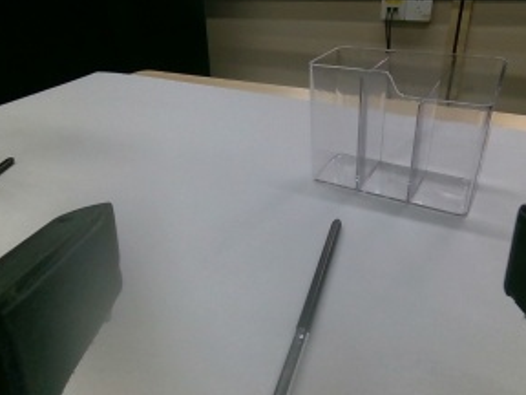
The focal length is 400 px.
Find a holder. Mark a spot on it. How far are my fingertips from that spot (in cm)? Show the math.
Where the fingertips would meet: pixel (306, 212), depth ≈ 11.2 cm
Holder: pixel (402, 103), depth ≈ 27.0 cm
Ahead = object depth − fingertip depth = 27.0 − 11.2 = 15.8 cm
Right of the fingertips ≈ 7.8 cm
Down from the fingertips ≈ -6.5 cm
Total distance = √(ahead² + right² + down²) = √(15.8² + 7.8² + (-6.5)²) = 18.8 cm
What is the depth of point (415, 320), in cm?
21.4
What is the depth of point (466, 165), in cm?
27.0
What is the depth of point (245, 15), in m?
1.71
